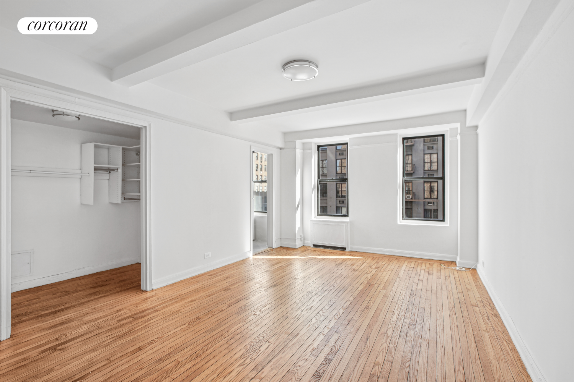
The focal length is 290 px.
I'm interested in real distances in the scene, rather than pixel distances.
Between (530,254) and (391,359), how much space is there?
1.38 metres

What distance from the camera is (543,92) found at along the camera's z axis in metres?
2.02

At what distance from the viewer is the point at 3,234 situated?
2.64 meters

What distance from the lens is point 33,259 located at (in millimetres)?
4215

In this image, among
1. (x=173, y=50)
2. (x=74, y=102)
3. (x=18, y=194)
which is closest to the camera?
(x=173, y=50)

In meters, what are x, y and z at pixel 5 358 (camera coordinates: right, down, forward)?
(-2.29, 1.36, 2.35)

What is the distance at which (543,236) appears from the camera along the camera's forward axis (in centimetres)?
203

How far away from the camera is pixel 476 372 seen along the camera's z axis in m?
2.18

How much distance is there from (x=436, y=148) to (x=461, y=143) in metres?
0.85

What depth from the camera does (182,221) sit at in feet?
14.6

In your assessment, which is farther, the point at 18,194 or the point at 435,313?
the point at 18,194

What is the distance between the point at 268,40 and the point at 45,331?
11.6 ft

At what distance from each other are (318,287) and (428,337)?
5.36ft

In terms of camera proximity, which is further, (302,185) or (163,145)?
(302,185)

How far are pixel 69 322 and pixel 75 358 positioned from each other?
0.84 m

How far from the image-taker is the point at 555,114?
1847 millimetres

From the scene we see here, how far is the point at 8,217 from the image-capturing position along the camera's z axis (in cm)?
270

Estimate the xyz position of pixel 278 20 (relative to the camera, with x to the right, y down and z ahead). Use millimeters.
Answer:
(-65, -1241, 2100)

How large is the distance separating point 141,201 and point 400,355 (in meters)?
3.60

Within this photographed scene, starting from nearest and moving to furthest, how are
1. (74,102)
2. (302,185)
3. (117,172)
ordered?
(74,102) → (117,172) → (302,185)

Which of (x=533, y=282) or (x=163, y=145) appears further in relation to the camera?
(x=163, y=145)

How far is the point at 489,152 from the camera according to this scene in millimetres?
3895

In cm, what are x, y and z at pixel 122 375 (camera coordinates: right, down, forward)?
(-122, 137, 215)
